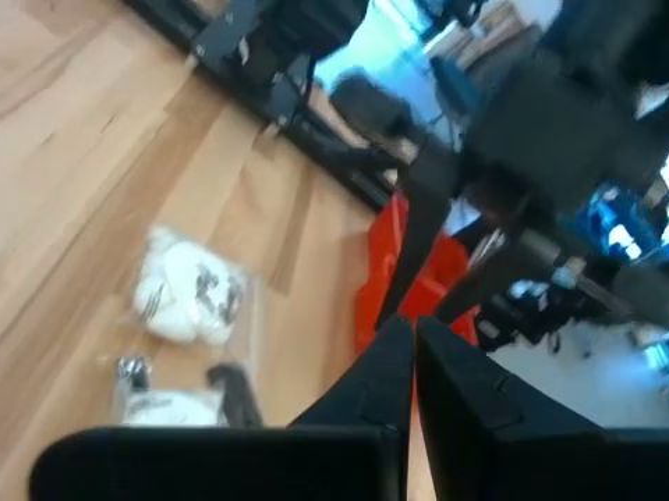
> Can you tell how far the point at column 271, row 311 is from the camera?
39.9 cm
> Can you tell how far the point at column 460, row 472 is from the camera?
6.8 cm
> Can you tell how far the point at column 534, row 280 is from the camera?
19.5 cm
